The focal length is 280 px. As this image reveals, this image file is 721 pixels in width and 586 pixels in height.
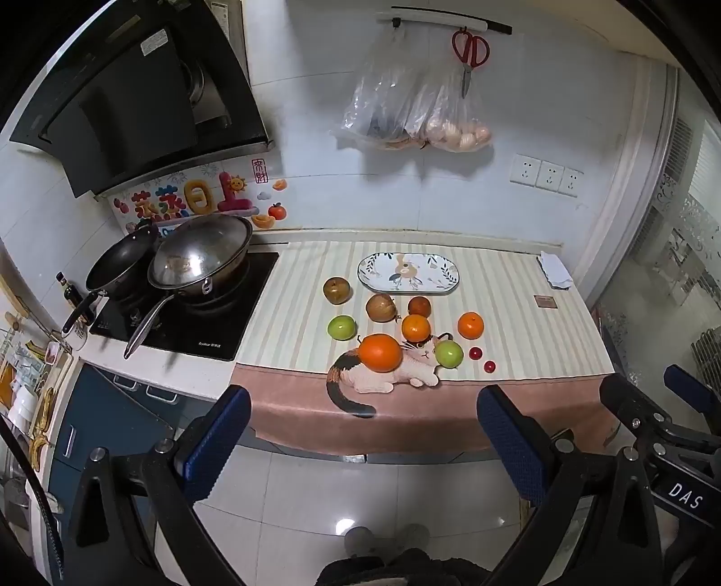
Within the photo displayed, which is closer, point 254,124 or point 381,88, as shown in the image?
point 381,88

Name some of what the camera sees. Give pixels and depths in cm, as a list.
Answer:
- striped cloth [505, 311]: 65.3 cm
- black hob [189, 334]: 62.2 cm

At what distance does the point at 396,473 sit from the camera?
41.39 inches

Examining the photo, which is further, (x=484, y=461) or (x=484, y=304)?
(x=484, y=461)

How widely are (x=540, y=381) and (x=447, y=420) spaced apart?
24.5cm

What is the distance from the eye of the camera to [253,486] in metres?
1.00

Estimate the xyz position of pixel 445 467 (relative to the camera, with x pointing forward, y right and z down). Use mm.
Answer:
(1052, 377, 722)

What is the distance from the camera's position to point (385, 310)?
0.61 metres

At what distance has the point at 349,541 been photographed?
80.8cm

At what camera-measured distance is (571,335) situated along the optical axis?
1.933 feet

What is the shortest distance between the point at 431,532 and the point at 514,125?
147.3 cm

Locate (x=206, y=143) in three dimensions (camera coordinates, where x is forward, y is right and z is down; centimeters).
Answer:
(54.6, -40.9, -42.8)

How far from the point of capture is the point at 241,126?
51.5 centimetres

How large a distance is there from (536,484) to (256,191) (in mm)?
889

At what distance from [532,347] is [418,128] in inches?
22.28

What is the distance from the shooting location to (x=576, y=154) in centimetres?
53.4

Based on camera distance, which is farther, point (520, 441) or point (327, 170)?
point (327, 170)

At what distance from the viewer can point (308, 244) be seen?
34.09 inches
